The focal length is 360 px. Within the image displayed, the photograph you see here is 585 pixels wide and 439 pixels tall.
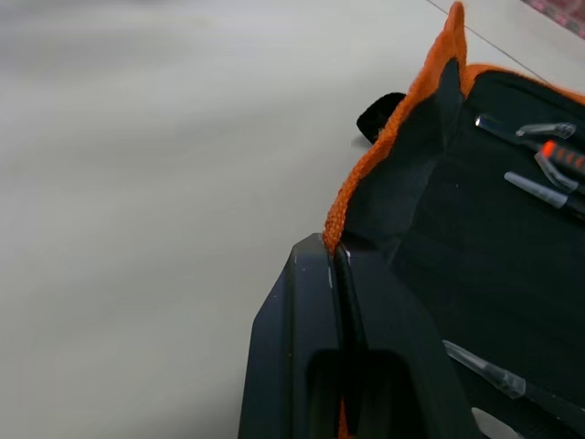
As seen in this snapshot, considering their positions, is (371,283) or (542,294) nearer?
(371,283)

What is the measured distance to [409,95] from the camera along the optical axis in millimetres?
130

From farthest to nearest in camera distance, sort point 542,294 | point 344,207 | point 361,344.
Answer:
point 542,294 > point 344,207 > point 361,344

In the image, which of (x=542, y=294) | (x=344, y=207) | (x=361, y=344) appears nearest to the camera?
(x=361, y=344)

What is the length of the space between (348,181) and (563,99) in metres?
0.18

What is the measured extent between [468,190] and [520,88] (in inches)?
3.96

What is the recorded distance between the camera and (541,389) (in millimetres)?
111

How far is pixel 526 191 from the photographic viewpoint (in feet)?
0.54

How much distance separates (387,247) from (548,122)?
0.15m

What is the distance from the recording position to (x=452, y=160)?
0.538ft

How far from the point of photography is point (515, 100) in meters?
0.20

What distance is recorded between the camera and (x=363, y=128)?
147mm

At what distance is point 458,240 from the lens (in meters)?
0.14

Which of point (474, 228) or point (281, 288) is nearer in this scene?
point (281, 288)

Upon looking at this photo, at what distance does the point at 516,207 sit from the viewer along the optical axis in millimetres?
159

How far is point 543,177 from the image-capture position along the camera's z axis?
0.567 feet

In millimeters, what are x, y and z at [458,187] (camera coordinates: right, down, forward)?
(72, -13, 155)

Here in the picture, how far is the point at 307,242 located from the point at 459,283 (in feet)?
0.23

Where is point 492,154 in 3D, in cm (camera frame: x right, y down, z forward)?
(9.9, -3.1, 17.6)

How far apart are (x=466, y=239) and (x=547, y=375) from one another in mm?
51

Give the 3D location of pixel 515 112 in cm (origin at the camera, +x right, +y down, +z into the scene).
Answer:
(12.5, -5.8, 19.8)
